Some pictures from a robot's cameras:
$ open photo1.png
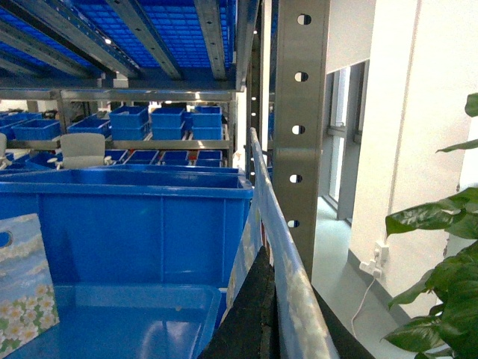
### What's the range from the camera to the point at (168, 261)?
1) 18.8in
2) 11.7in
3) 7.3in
1)

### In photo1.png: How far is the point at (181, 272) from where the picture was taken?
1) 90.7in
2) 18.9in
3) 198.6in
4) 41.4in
2)

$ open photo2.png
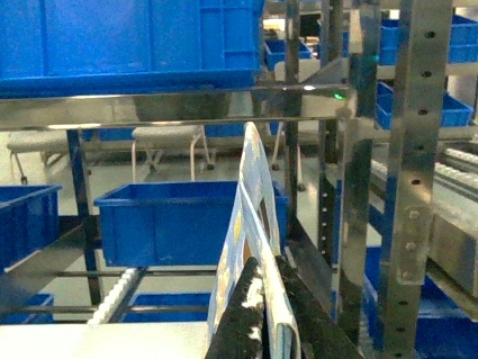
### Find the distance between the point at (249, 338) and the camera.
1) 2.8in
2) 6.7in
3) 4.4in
1)

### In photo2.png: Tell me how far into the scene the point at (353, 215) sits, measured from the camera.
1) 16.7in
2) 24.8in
2)

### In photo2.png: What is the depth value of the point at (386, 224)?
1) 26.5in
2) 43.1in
1)

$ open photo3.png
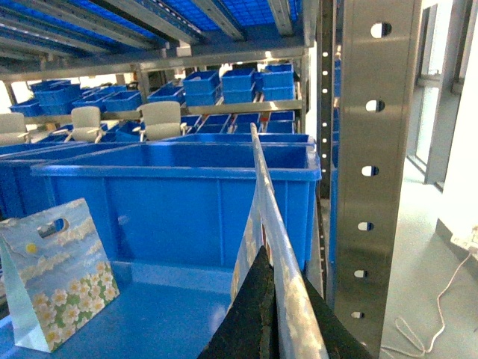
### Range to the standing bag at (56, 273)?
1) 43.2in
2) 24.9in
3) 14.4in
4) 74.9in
3)

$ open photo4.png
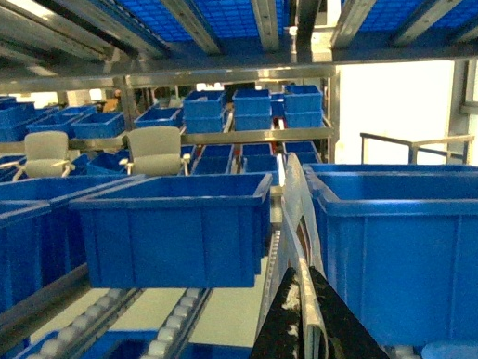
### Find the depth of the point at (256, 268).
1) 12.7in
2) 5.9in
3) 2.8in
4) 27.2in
4)

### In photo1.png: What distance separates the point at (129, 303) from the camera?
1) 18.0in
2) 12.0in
1)

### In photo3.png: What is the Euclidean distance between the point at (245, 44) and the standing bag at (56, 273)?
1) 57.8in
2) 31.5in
2)

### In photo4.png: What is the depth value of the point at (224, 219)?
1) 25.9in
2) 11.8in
1)

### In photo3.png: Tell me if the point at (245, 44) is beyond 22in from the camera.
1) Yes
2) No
1)

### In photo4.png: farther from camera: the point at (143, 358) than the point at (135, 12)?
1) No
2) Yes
1)

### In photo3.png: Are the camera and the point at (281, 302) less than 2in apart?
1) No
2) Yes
1)

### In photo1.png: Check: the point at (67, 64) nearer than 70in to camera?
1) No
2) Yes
2)

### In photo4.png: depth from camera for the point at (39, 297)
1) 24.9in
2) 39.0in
1)

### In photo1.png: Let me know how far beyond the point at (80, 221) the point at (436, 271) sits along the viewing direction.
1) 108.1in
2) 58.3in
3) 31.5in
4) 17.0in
4)

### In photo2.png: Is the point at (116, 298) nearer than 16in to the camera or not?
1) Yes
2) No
2)

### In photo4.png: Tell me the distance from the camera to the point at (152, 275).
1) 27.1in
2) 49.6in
1)

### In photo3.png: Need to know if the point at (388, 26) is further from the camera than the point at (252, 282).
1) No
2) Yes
2)

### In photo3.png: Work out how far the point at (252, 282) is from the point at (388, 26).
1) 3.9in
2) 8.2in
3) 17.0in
2)

